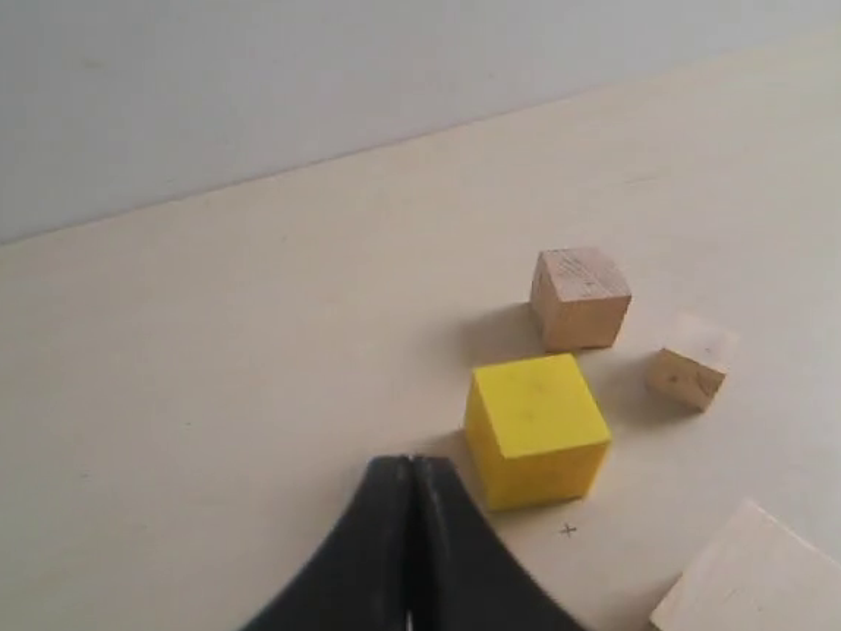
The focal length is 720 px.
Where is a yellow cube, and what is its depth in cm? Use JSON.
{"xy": [538, 435], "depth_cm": 37.8}
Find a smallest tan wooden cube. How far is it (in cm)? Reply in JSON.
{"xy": [687, 369], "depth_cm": 45.2}
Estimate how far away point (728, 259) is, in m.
0.57
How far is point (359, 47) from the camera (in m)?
0.57
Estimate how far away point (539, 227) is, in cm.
58.5
